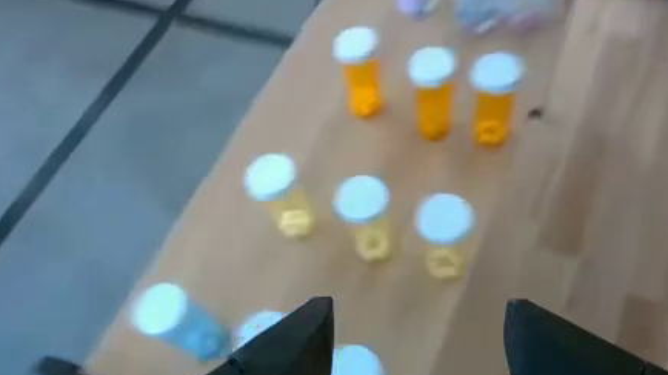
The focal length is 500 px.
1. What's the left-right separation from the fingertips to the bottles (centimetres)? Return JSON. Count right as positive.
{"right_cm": 1.9}
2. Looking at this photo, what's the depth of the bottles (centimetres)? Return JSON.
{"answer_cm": 30.0}
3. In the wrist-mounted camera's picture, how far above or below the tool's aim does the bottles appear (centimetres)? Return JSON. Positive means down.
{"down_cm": -3.4}
